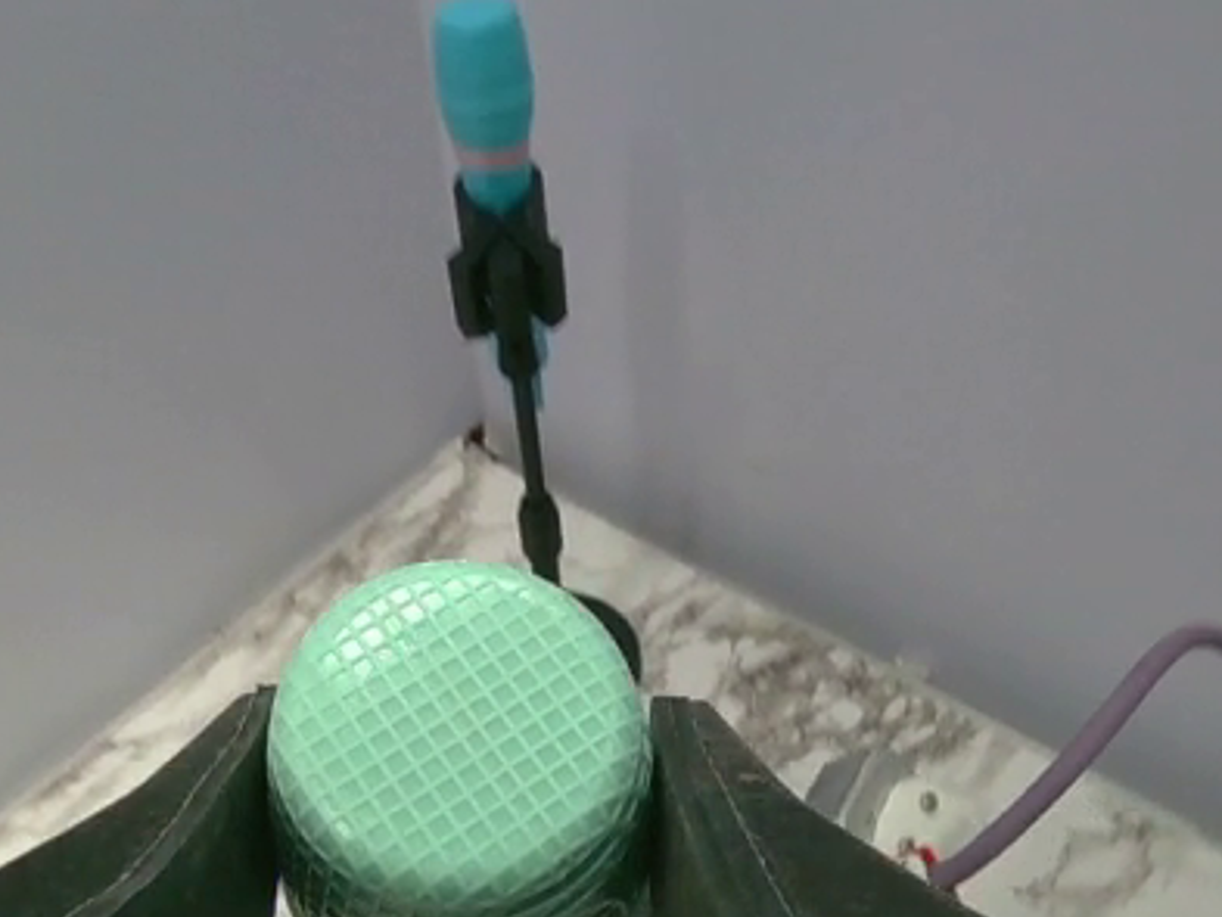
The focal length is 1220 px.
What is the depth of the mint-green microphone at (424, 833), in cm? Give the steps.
True size ≈ 3.8 cm
Edge pixels: (278, 833), (648, 833)
Size in the image = 648 - 278 = 370 px
Distance from the camera = focal length * true size / size in the image = 1220 * 3.8 / 370 = 12.5 cm
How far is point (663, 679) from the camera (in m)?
0.790
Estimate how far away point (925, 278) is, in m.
0.627
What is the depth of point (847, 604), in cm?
82.5
